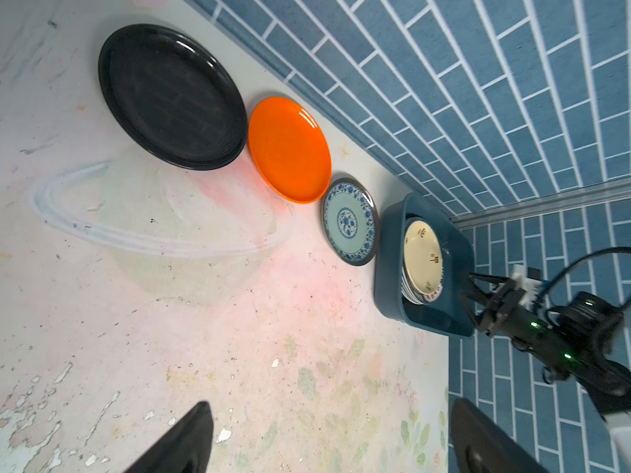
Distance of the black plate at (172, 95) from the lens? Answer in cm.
About 33 centimetres.
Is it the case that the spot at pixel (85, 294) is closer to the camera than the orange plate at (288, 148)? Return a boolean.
True
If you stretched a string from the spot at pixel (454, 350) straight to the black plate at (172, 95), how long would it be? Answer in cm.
About 83 centimetres.
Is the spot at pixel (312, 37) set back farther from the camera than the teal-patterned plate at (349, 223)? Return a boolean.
False
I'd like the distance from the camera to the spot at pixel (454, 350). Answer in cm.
About 72 centimetres.
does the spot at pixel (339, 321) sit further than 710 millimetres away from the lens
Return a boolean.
False
